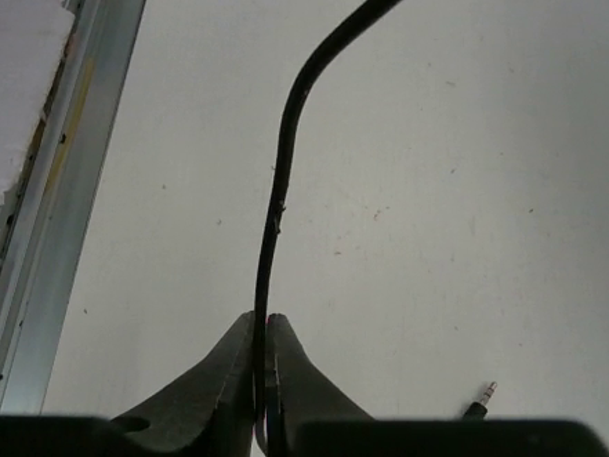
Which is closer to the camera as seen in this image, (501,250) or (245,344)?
(245,344)

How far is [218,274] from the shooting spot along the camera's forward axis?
0.278 metres

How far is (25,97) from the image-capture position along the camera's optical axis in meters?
0.319

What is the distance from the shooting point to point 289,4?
14.83 inches

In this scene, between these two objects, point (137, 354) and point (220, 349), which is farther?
point (137, 354)

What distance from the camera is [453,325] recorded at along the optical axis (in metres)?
0.276

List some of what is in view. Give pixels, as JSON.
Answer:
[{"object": "cable", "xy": [293, 112]}]

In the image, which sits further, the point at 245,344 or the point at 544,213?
the point at 544,213

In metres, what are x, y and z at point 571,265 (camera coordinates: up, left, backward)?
(-0.021, -0.146, -0.299)

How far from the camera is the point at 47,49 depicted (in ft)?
1.111

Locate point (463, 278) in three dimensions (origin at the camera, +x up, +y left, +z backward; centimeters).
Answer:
(-2.7, -8.4, -28.9)

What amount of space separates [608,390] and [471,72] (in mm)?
208

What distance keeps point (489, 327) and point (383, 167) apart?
0.108 meters

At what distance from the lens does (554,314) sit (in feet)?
0.931

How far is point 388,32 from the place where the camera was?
0.372 m

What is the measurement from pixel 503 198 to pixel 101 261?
0.225m

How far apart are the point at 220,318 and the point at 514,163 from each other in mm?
196

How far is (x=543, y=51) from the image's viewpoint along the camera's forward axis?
375 mm
